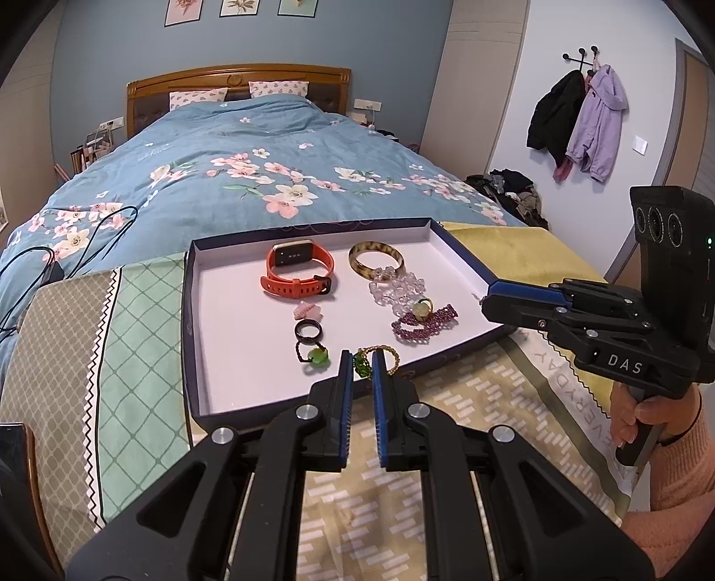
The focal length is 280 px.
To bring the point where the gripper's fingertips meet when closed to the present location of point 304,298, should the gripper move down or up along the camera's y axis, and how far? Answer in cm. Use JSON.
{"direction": "up", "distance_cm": 2.5}

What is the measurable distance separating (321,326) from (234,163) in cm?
61.2

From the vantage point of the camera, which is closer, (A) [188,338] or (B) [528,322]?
(B) [528,322]

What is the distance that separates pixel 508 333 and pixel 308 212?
1.330ft

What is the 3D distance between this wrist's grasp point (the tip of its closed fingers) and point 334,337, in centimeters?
9.2

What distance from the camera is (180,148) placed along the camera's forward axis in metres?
0.70

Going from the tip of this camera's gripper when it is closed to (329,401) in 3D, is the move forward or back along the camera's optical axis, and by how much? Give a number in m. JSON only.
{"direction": "back", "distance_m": 0.043}

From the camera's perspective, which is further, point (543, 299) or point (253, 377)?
point (253, 377)

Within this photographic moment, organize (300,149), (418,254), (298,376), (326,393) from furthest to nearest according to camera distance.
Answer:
(300,149)
(418,254)
(298,376)
(326,393)

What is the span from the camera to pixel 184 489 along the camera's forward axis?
4.5 centimetres

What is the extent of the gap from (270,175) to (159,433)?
0.61 meters

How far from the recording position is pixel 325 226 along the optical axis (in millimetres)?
300

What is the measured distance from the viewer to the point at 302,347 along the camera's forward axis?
0.681ft

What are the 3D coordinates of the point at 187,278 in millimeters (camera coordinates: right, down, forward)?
(-146, -8, 199)

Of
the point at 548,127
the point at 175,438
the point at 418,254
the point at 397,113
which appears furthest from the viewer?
the point at 397,113

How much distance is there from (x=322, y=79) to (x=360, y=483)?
2.34 meters

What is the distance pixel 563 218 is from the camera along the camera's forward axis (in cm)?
132.5

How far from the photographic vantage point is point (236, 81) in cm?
143.5

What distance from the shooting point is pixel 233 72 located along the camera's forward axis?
4.558 feet

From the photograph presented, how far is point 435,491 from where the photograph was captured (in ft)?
0.16

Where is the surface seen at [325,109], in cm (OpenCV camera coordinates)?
(-27.6, -139.3, 181.0)

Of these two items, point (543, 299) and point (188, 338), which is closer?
point (543, 299)

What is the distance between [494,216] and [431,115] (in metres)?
2.07

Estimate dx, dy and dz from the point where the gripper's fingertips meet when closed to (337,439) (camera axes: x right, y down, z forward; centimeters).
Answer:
(-0.7, 0.9, -5.9)

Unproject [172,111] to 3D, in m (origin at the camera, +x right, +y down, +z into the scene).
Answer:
(-1.244, -1.163, 1.212)

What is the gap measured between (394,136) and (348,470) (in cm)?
259.6

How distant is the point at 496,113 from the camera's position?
5.156 ft
